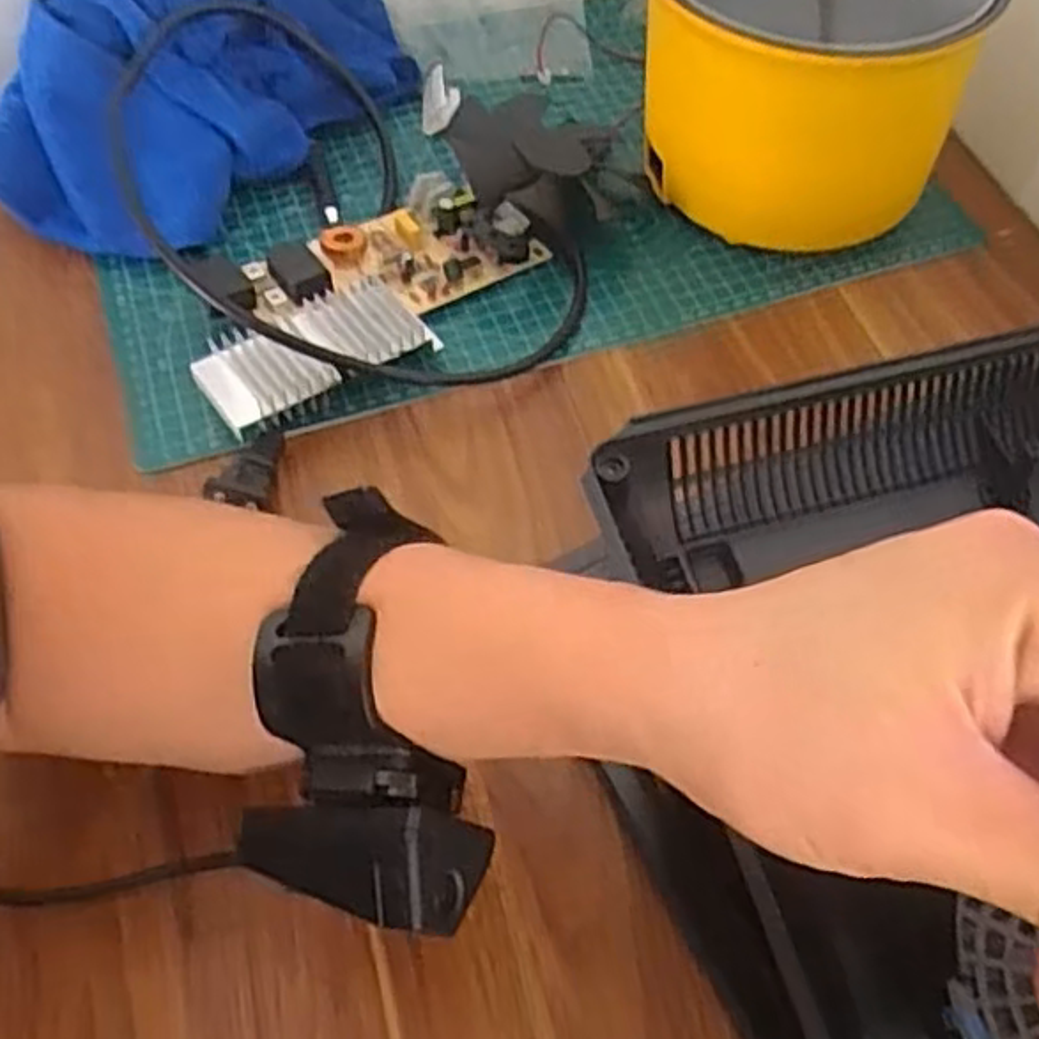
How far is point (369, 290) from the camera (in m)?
0.461
